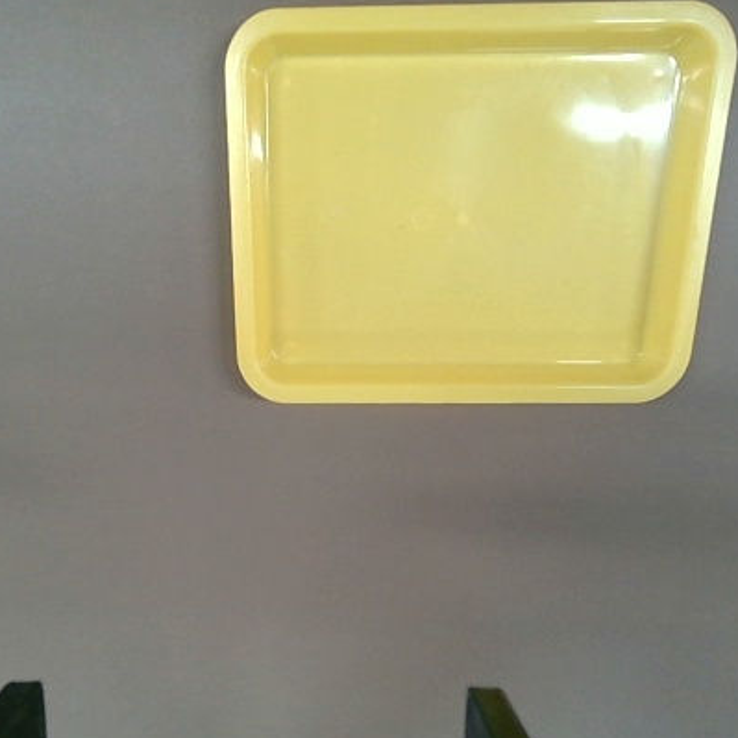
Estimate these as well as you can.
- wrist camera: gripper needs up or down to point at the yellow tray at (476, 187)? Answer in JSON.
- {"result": "up"}
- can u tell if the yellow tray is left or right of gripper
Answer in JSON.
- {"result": "right"}
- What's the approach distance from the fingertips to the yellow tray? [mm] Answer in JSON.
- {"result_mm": 374}
